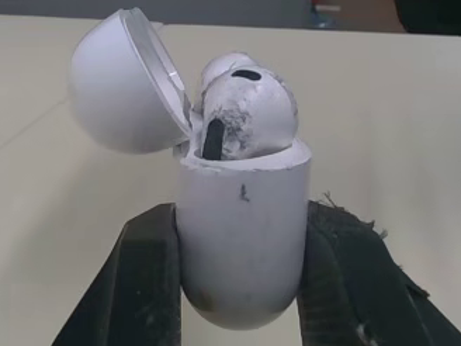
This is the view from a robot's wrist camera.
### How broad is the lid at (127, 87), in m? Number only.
0.017

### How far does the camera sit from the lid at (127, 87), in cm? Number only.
8.3

